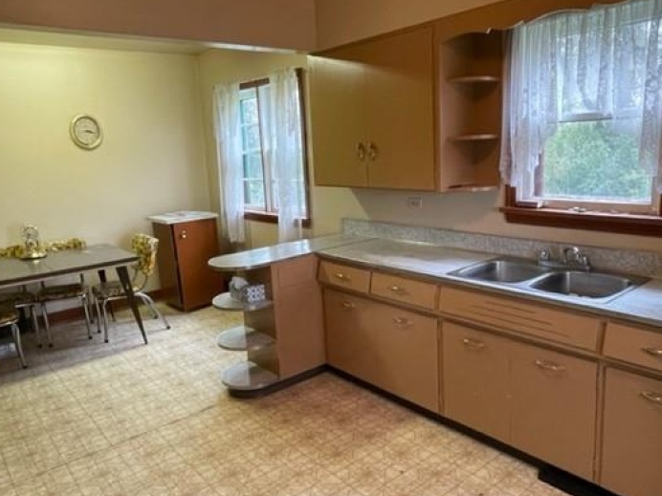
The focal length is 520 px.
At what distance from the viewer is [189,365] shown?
3986 millimetres

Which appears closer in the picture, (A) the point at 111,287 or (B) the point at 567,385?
(B) the point at 567,385

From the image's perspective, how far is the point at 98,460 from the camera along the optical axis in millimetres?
2817

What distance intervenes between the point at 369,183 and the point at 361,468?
174 cm

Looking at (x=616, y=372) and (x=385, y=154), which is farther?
(x=385, y=154)

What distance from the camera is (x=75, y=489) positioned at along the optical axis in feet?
8.46

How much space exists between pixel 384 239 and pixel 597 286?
1.56 metres

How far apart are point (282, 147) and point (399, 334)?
2177 mm

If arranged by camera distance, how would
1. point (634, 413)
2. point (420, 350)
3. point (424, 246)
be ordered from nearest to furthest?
point (634, 413) → point (420, 350) → point (424, 246)

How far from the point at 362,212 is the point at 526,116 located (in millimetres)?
1556

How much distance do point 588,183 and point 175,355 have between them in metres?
3.25

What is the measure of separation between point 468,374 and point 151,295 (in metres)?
4.11

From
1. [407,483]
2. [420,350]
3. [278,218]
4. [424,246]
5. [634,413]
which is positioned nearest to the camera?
[634,413]

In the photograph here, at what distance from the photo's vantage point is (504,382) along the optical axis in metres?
2.49

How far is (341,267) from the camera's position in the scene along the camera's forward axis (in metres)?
3.31

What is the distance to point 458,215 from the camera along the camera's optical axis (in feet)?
10.8

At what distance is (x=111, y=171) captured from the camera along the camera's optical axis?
5378 mm

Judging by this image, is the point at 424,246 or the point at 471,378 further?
the point at 424,246

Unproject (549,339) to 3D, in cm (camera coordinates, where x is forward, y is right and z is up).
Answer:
(224, 97, -41)

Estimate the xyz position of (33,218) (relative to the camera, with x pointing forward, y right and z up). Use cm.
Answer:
(498, -280, 28)

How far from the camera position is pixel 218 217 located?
5.78 meters

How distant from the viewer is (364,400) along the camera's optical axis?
10.6 feet

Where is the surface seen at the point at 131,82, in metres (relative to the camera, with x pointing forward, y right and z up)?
(5.41, -2.05, 1.71)
